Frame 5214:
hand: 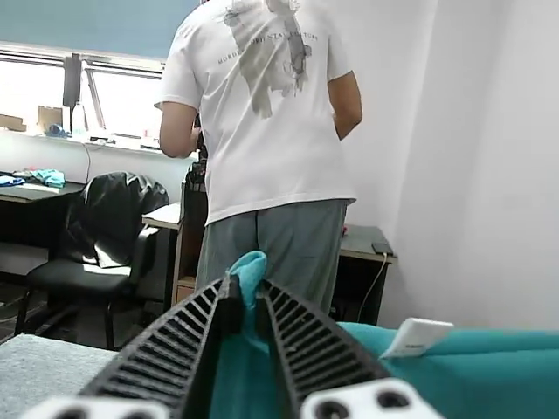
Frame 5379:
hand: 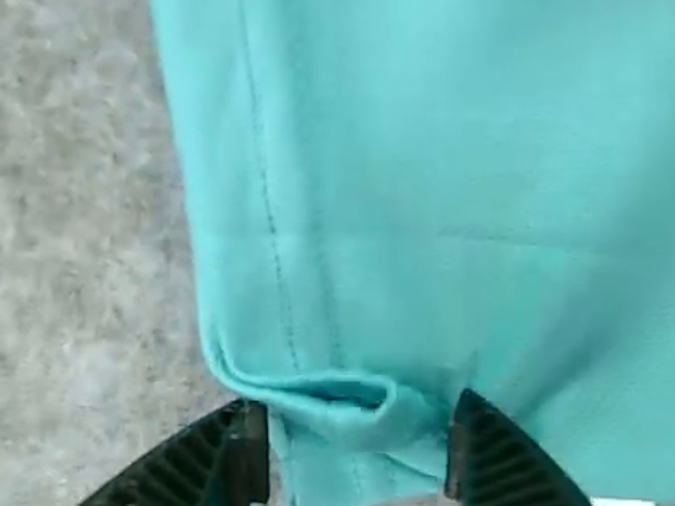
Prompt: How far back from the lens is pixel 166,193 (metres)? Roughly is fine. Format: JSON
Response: {"value_m": 0.1}

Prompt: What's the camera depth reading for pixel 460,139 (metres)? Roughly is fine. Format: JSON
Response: {"value_m": 0.1}

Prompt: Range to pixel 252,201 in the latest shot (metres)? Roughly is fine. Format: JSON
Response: {"value_m": 0.1}

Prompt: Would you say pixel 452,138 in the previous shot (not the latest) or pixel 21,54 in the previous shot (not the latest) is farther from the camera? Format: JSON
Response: {"value": "pixel 21,54 in the previous shot (not the latest)"}

